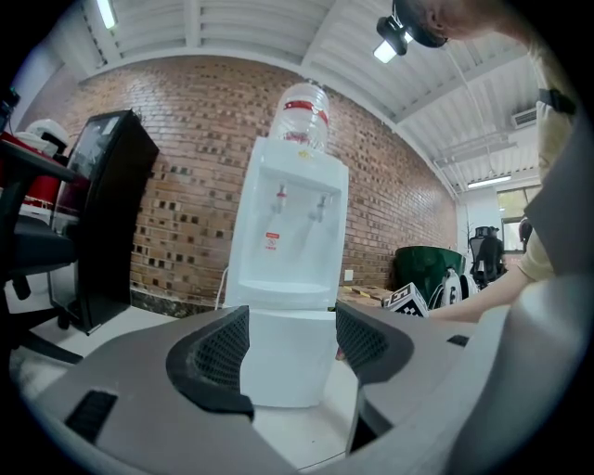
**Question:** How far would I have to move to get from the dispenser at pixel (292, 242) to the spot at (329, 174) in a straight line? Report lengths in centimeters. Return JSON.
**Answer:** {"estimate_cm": 22.6}

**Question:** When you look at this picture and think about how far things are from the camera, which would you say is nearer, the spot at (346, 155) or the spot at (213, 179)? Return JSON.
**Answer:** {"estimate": "spot at (213, 179)"}

